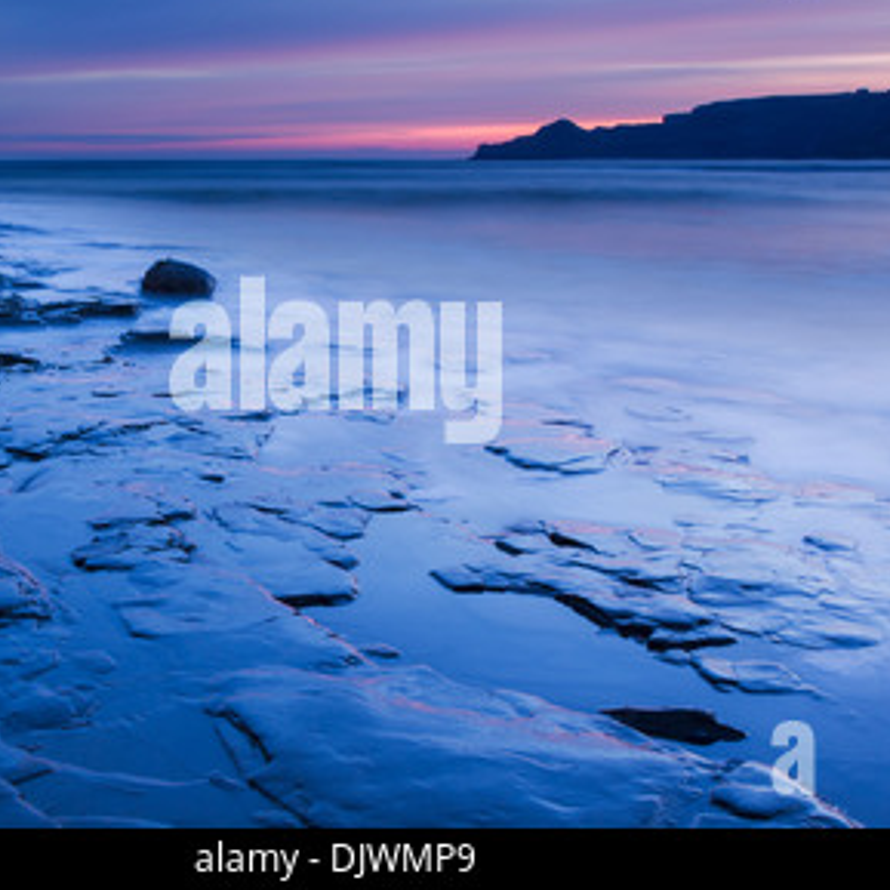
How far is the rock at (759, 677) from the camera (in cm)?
265.8
